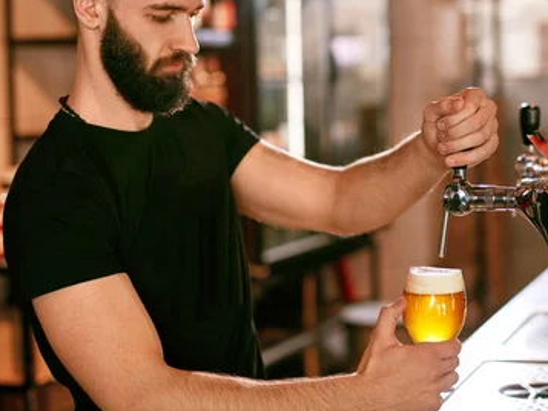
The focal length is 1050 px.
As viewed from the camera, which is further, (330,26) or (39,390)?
(330,26)

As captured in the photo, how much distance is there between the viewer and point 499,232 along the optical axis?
22.3ft

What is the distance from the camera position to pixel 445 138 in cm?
164

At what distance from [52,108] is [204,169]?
294cm

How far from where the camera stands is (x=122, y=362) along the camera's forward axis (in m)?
1.55

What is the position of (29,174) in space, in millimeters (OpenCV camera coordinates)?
(-402, -52, 1743)

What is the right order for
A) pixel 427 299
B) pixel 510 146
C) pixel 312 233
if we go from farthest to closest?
pixel 510 146
pixel 312 233
pixel 427 299

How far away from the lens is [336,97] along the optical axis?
5652 mm

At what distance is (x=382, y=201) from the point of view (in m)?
2.13

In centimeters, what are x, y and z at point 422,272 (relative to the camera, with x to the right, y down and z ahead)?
(20, 9, 143)

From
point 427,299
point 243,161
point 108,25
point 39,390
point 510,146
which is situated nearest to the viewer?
point 427,299

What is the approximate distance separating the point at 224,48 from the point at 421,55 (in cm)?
229

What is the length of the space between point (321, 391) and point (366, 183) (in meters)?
0.73

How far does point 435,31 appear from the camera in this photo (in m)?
6.63

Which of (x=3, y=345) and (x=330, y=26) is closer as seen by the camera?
(x=3, y=345)

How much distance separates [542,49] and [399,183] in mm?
4907

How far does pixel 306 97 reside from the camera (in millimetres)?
5303

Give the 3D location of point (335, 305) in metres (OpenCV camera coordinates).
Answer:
(0.36, 0.59, 6.21)

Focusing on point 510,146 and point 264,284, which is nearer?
point 264,284

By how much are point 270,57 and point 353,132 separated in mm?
936

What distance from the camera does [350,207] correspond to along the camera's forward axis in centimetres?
220

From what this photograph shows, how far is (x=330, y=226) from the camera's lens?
2259mm

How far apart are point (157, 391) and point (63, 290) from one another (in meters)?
0.21
